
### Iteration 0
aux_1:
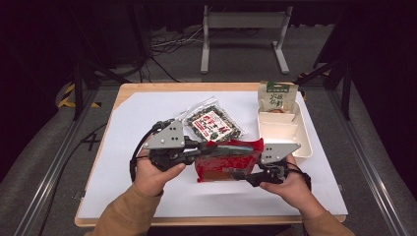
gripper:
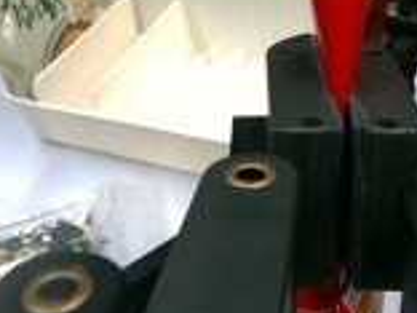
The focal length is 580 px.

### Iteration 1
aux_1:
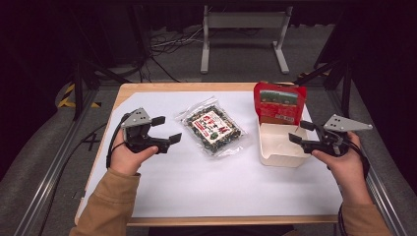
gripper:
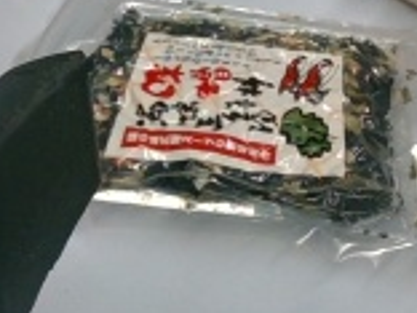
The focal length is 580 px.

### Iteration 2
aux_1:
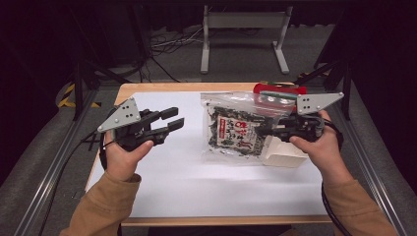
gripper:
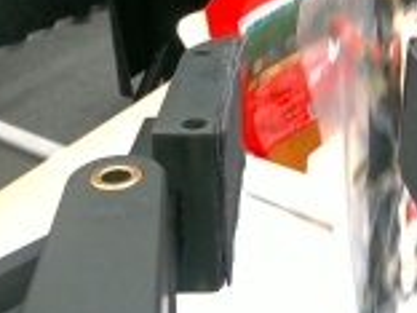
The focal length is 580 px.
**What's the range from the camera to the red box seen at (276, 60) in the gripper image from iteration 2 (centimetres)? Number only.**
43.8

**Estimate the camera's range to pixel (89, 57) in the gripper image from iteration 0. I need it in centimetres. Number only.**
46.1

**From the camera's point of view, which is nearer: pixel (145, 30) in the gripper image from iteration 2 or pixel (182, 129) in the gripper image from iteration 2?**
pixel (182, 129) in the gripper image from iteration 2

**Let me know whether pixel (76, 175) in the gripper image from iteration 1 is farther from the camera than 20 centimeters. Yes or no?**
no

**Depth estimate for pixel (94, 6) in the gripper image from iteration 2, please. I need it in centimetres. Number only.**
282.5

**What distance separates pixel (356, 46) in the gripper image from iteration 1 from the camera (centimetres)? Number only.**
35.4

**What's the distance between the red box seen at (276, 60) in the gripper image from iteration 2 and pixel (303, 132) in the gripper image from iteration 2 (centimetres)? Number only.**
8.1

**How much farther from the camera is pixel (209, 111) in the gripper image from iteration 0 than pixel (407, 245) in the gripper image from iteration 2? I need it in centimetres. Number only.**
23.3

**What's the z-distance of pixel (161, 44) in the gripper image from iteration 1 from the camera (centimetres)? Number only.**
34.8

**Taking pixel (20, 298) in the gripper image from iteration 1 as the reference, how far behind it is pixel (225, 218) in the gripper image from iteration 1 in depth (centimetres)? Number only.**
20.4

